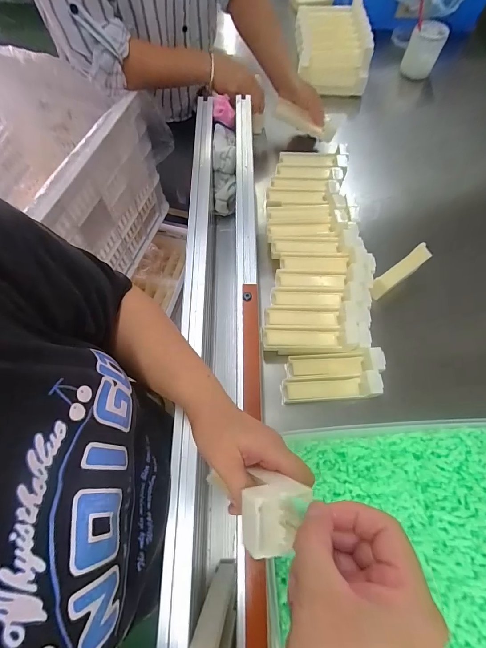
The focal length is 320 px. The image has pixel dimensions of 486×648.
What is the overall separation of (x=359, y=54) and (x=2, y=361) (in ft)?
3.193

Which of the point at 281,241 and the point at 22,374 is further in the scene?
the point at 281,241

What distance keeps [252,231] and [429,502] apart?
506 millimetres

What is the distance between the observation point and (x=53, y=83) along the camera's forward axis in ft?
2.129

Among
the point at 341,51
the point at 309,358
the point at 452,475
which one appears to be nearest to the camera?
the point at 452,475

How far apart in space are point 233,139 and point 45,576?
0.629m

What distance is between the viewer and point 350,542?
0.184 metres

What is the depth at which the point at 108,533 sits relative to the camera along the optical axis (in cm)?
22.4

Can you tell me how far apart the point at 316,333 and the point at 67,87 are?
2.295 ft

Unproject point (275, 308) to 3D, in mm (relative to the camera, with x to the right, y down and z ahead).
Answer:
(53, -26, 515)

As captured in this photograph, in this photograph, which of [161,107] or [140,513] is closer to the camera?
[140,513]

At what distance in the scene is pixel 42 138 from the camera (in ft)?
2.539

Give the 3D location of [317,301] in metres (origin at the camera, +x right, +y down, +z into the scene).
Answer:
(0.122, -0.038, 0.524)

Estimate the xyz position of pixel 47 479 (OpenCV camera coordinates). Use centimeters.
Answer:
(-12.4, 9.9, 20.2)

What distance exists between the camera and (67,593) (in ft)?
0.622

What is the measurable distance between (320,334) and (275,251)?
0.573ft

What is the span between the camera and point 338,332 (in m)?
0.506

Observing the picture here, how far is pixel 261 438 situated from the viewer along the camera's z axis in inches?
9.81

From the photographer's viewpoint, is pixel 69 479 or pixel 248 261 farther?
pixel 248 261

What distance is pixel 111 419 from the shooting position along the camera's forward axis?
24.8 centimetres

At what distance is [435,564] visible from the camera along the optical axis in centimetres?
35.2

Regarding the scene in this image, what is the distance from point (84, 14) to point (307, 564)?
0.741 m

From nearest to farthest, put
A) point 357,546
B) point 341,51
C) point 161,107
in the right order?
point 357,546 → point 161,107 → point 341,51
